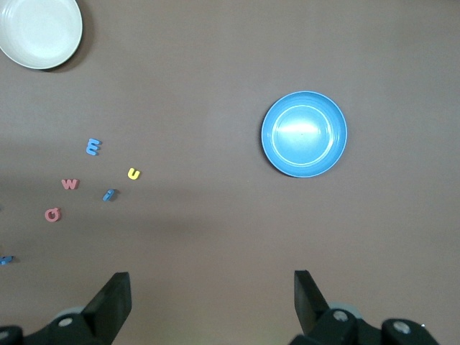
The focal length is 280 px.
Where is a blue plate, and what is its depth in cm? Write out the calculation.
Pixel: (304, 126)
Endpoints: (304, 91), (304, 177)
Span in pixels = 177 − 91 = 86 px
True span ≈ 19.6 cm
Distance from the camera = focal length × true span / span in pixels = 280 × 19.6 / 86 = 63.8 cm
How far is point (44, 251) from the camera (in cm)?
68.5
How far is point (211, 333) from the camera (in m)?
0.705
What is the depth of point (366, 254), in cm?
68.9
